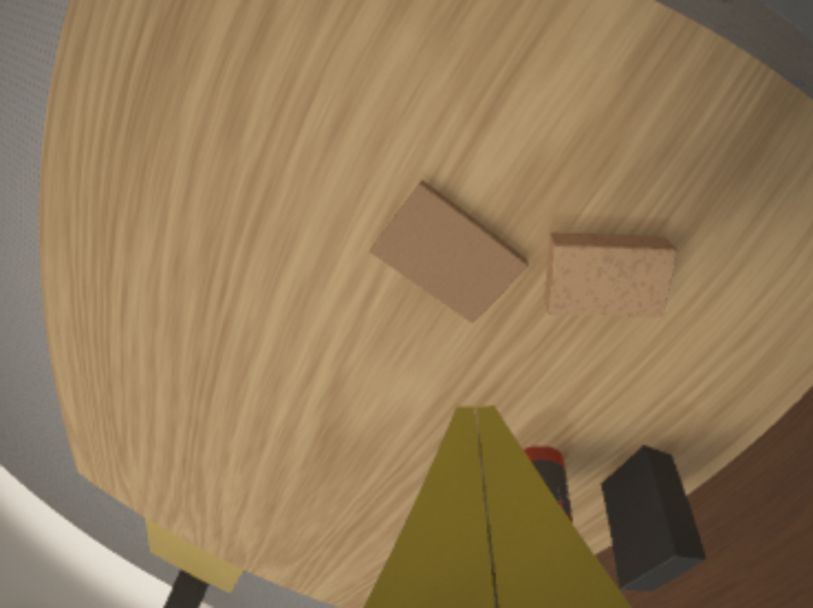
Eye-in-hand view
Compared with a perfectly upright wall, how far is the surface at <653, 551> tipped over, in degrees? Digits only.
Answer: 1
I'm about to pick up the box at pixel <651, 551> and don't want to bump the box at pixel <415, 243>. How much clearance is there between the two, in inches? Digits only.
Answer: 8
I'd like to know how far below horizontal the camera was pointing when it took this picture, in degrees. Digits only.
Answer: 59
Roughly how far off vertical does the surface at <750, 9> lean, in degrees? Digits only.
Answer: 1
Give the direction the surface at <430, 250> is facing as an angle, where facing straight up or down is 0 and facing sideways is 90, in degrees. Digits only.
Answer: 0
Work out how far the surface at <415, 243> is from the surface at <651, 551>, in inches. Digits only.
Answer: 11
